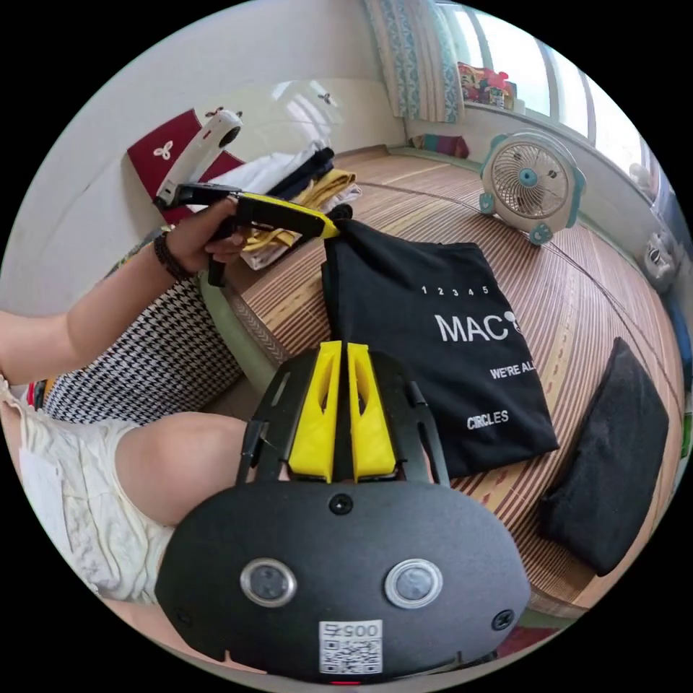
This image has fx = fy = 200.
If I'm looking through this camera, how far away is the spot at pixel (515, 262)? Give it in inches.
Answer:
It's roughly 14 in from the lens.
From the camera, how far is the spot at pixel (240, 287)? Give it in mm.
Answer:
It's about 474 mm away.
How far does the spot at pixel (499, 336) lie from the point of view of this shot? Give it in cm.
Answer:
Somewhere near 26 cm.
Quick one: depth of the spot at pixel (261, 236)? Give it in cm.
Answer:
Depth: 39 cm.
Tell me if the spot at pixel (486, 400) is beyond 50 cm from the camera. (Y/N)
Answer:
N
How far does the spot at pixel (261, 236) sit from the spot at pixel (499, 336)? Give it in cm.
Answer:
~51 cm
